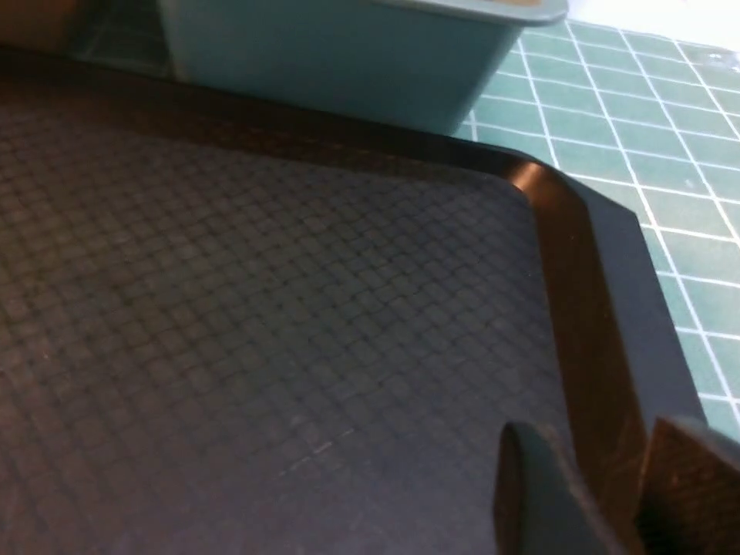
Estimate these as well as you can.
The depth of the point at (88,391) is 25cm.
